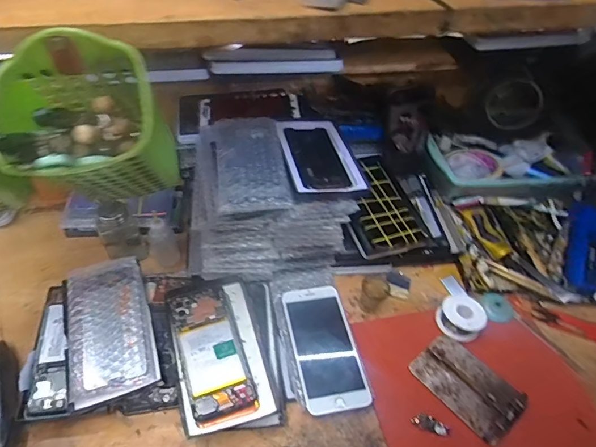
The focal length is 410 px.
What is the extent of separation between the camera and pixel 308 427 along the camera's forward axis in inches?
18.63

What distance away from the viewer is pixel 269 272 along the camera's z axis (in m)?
0.558

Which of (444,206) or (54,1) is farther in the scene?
(444,206)

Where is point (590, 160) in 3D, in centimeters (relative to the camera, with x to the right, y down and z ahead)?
(43.5, -9.4, 65.9)

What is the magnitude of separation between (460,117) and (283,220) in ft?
1.429

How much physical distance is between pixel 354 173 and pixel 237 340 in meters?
0.258

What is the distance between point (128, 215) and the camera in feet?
1.837

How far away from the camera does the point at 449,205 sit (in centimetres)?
67.9

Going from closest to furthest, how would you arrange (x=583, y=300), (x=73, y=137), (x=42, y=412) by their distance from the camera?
(x=73, y=137) < (x=42, y=412) < (x=583, y=300)

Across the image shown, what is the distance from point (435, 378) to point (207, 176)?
1.251 feet

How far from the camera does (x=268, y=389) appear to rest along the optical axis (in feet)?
1.503

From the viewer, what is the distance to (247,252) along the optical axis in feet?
1.774

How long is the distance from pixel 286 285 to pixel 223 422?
194mm

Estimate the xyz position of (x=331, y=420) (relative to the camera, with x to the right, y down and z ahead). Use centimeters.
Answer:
(3.8, 22.9, 48.3)

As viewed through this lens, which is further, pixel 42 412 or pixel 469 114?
pixel 469 114

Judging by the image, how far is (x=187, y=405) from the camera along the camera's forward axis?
436 millimetres

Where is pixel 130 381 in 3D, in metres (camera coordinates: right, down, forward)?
(-0.188, 0.177, 0.444)

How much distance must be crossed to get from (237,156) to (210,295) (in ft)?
0.602

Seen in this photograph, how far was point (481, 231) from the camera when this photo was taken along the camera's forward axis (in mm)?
650

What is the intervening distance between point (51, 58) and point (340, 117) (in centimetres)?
46.3

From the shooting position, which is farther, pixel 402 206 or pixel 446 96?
pixel 446 96

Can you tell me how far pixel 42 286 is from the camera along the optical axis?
0.571m

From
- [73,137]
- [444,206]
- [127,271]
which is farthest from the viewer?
[444,206]
